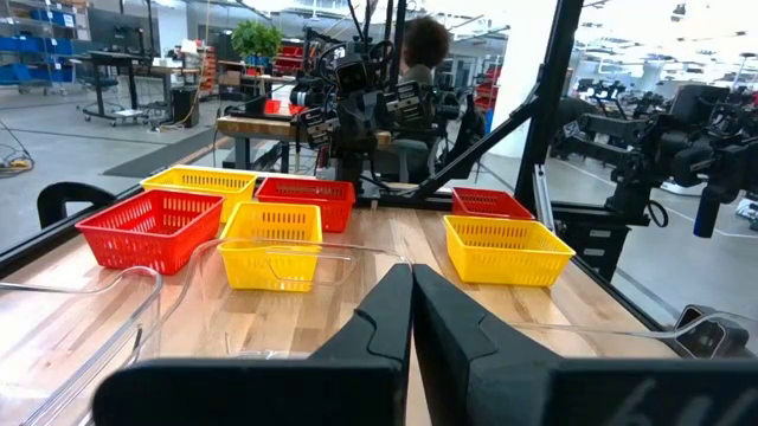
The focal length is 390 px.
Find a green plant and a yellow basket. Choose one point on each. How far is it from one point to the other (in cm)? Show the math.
Green plant: at (256, 37), depth ~ 174.5 cm
Yellow basket: at (501, 258), depth ~ 50.0 cm
Offset in the image plane ~ 113.9 cm
Depth offset = 174.5 - 50.0 = 124.5 cm
Total distance = sqrt(offset in the image plane**2 + depth offset**2) = sqrt(113.9**2 + 124.5**2) = 168.7 cm
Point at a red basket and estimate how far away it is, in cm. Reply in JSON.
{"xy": [151, 241], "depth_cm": 42.8}
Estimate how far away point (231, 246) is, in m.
0.462
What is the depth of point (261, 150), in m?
2.050
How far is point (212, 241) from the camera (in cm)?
52.5
